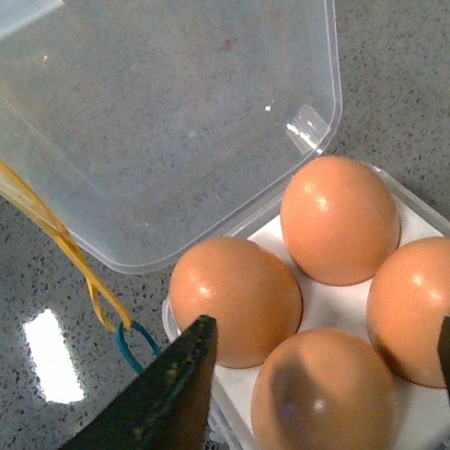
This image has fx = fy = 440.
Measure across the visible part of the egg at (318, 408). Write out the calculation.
Physical size ~ 4.1 cm
Endpoints: (251, 408), (400, 408)
Size in pixels = 400 - 251 = 149 px
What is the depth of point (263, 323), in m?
0.14
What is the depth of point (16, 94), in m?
0.11
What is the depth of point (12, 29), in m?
0.09
